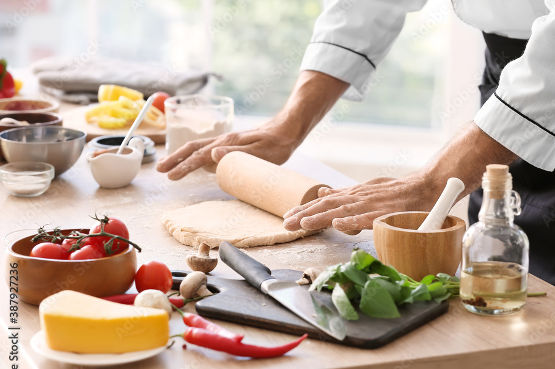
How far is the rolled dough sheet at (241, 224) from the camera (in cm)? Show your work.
Endpoints: (167, 229), (320, 230)
True span ≈ 21.2 cm
Span in the image = √((320 − 167)² + (230 − 229)²) = 153 px
Focal length ≈ 1310 px
Depth = focal length × true span / span in the image = 1310 × 21.2 / 153 = 181.5 cm
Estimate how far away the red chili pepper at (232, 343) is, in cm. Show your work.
Endpoints: (181, 336), (299, 344)
True span ≈ 12.7 cm
Span in the image = √((299 − 181)² + (344 − 336)²) = 118 px
Depth = focal length × true span / span in the image = 1310 × 12.7 / 118 = 141.0 cm
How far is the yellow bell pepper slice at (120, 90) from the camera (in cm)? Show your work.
Endpoints: (97, 95), (142, 93)
True span ≈ 9.5 cm
Span in the image = √((142 − 97)² + (95 − 93)²) = 45 px
Depth = focal length × true span / span in the image = 1310 × 9.5 / 45 = 276.6 cm
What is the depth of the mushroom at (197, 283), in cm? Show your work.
Endpoints: (179, 293), (212, 293)
True span ≈ 3.7 cm
Span in the image = 212 − 179 = 33 px
Depth = focal length × true span / span in the image = 1310 × 3.7 / 33 = 146.9 cm
